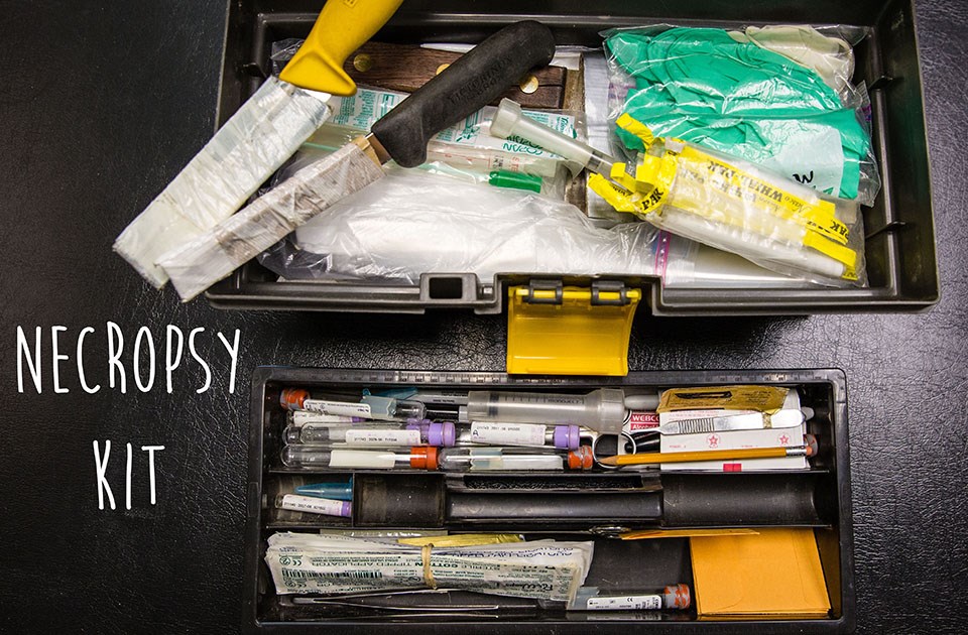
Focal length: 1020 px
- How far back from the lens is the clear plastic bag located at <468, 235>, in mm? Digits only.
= 657
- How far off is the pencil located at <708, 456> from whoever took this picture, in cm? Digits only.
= 68.0
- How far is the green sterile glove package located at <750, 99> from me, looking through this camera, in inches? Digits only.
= 25.6
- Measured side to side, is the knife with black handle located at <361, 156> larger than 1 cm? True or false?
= true
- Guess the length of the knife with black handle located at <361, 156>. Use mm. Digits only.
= 275
